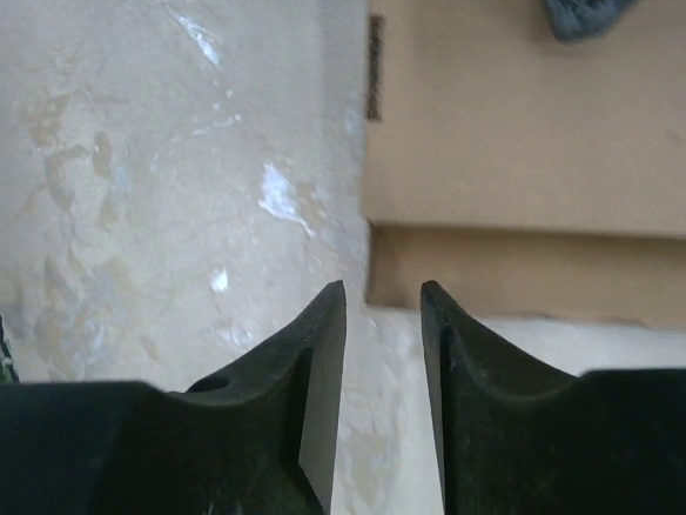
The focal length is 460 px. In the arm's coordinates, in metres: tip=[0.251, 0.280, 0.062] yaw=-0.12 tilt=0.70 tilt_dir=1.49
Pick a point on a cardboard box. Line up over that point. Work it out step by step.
Cardboard box: at (549, 176)
Spot straight below the gripper: (384, 260)
Error right in the image ≈ 0.051 m
Error up in the image ≈ 0.036 m
Image right, in the arm's axes = (cos(yaw), sin(yaw)) = (cos(-0.12), sin(-0.12)) = (0.993, -0.120)
Image up, in the arm's axes = (-sin(yaw), cos(yaw)) = (0.120, 0.993)
Move = error right × image right + error up × image up = 0.051 × (0.993, -0.120) + 0.036 × (0.120, 0.993) = (0.055, 0.030) m
New position = tip + move = (0.251, 0.280) + (0.055, 0.030) = (0.306, 0.310) m
Distance to move = √(0.055² + 0.030²) = 0.063 m
Lined up already (within 0.02 m)? 0.063 ≥ 0.02, so no
